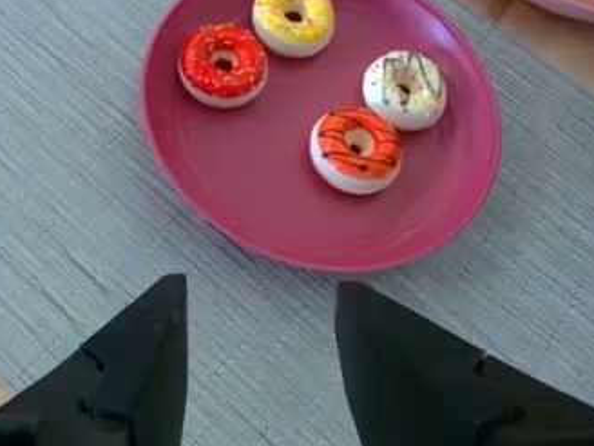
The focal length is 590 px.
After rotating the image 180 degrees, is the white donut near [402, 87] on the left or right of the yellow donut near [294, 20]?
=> left
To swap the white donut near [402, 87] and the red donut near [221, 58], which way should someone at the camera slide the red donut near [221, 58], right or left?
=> right
